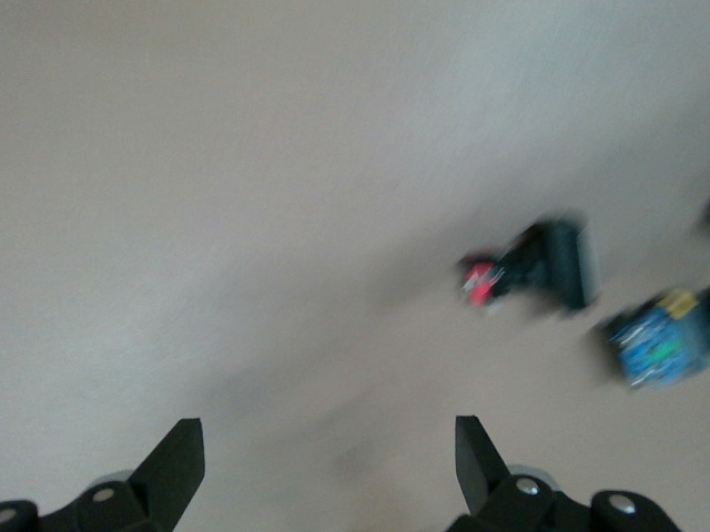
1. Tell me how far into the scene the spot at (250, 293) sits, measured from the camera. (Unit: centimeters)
It's about 27 cm away.
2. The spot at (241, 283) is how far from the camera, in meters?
Approximately 0.26 m.
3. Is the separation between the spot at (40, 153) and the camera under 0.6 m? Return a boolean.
True
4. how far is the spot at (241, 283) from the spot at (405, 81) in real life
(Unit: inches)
The distance is about 6 in.
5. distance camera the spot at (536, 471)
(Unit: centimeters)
The camera is 27 cm from the spot at (536, 471).
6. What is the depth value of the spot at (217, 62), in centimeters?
Approximately 25 cm.
